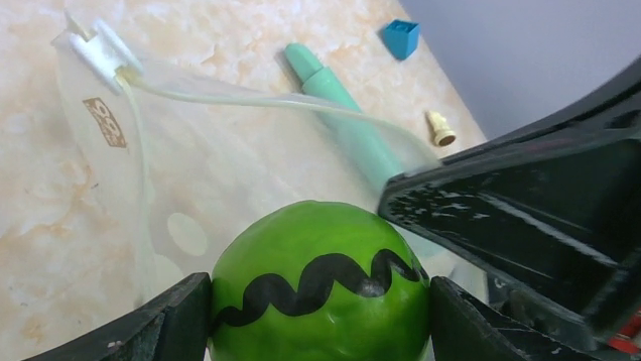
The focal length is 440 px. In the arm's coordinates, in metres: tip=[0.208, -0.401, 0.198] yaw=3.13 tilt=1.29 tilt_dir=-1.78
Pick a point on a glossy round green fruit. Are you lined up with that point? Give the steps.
Glossy round green fruit: at (321, 337)
Going straight down, the gripper lands at: (317, 288)
Gap right in the image ≈ -0.011 m
Gap up in the image ≈ -0.019 m
Image right, in the arm's axes = (cos(yaw), sin(yaw)) = (cos(3.13), sin(3.13)) = (-1.000, 0.012)
Image up, in the arm's axes = (-sin(yaw), cos(yaw)) = (-0.012, -1.000)
Move = gap right · image right + gap up · image up = -0.011 · (-1.000, 0.012) + (-0.019) · (-0.012, -1.000) = (0.011, 0.019) m
Target = tip + move = (0.208, -0.401) + (0.011, 0.019) = (0.219, -0.382) m
Length of the move = √(0.011² + 0.019²) = 0.022 m
Lined up (within 0.02 m)? 0.022 ≥ 0.02, so no
